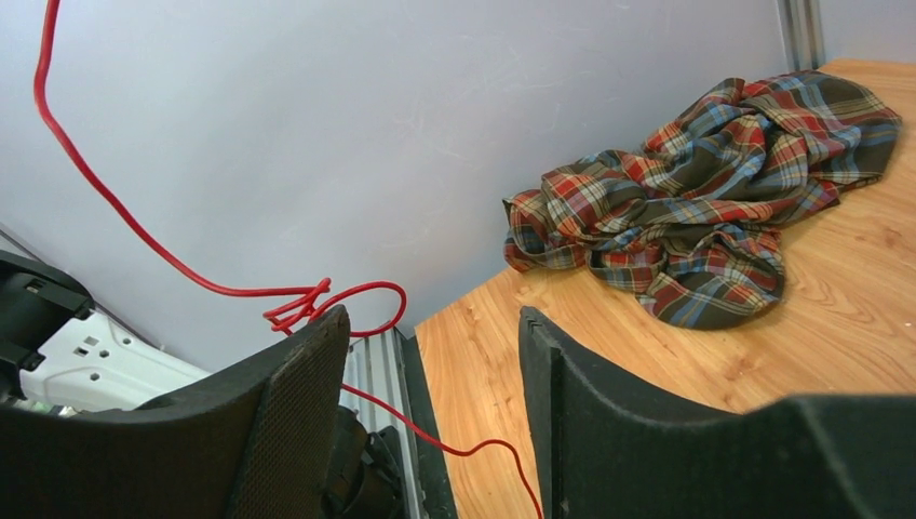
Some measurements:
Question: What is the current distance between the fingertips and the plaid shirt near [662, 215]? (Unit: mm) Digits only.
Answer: 398

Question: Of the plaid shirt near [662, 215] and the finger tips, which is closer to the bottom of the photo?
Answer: the finger tips

